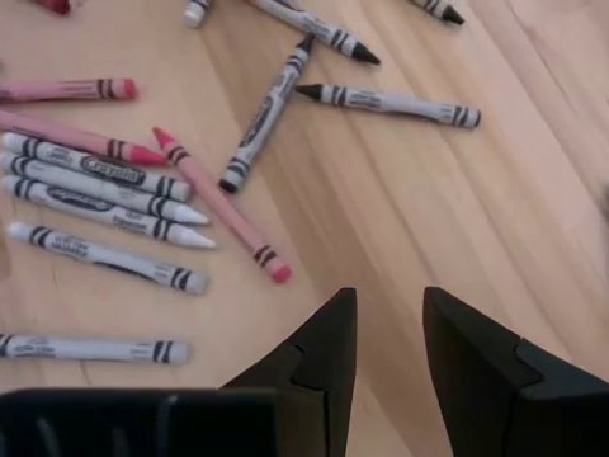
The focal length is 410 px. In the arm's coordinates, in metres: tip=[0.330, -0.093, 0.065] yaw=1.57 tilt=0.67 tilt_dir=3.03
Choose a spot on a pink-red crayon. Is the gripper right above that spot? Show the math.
Pink-red crayon: pixel (193, 172)
Where the gripper would land: (367, 322)
Error right in the image ≈ -0.078 m
Error up in the image ≈ 0.064 m
Image right, in the arm's axes = (cos(yaw), sin(yaw)) = (cos(1.57), sin(1.57)) = (0.001, 1.000)
Image up, in the arm's axes = (-sin(yaw), cos(yaw)) = (-1.000, 0.001)
Move = error right × image right + error up × image up = -0.078 × (0.001, 1.000) + 0.064 × (-1.000, 0.001) = (-0.064, -0.078) m
New position = tip + move = (0.330, -0.093) + (-0.064, -0.078) = (0.266, -0.171) m
Length of the move = √((-0.064)² + (-0.078)²) = 0.101 m
Lined up (within 0.02 m)? 0.101 ≥ 0.02, so no
